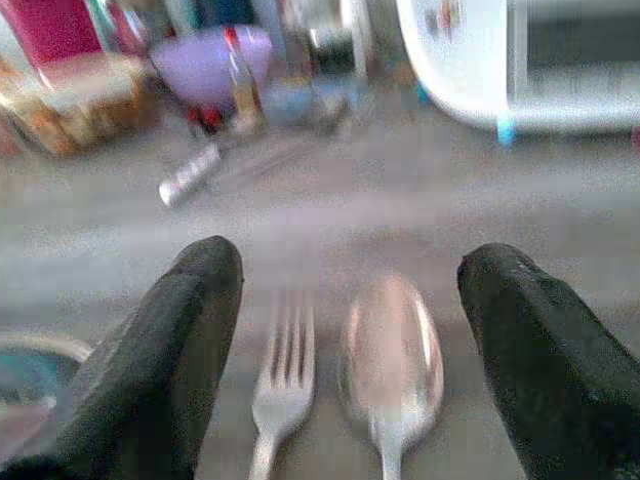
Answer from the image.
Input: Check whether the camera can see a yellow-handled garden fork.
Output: no
